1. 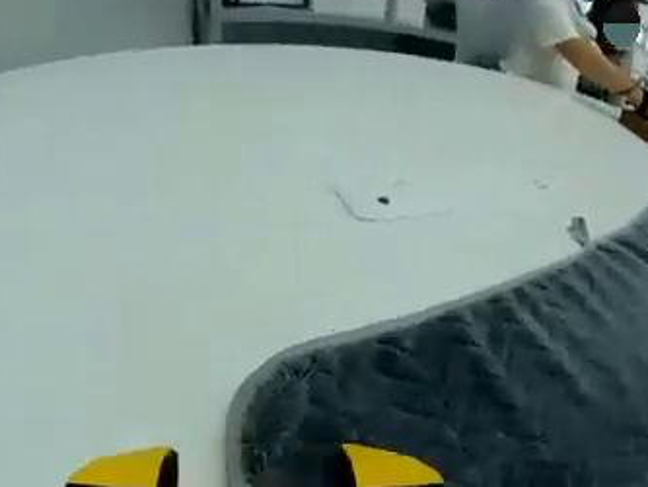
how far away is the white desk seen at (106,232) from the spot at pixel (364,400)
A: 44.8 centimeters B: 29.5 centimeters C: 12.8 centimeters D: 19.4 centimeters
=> D
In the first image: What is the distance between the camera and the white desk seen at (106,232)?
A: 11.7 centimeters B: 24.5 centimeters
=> B
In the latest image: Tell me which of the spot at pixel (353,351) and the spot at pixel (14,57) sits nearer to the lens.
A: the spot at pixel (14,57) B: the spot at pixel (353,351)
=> B
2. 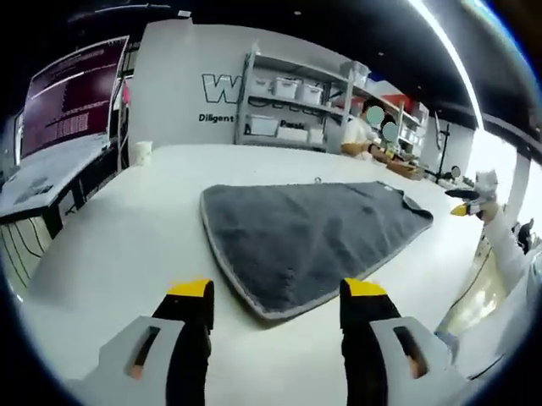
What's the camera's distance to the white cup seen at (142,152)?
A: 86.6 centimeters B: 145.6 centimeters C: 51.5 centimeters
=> C
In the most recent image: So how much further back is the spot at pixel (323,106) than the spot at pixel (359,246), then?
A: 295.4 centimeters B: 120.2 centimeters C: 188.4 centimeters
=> C
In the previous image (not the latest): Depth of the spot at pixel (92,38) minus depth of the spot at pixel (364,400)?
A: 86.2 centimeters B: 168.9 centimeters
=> B
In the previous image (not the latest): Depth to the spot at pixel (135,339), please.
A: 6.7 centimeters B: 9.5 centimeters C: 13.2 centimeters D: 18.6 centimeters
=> D
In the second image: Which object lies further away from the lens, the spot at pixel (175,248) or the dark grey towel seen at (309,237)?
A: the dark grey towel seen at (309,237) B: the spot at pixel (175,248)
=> A
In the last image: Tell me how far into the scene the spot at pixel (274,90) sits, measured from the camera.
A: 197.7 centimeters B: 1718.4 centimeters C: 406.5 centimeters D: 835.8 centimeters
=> A
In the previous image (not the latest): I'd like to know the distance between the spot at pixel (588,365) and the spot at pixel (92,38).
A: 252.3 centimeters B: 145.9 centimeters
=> A
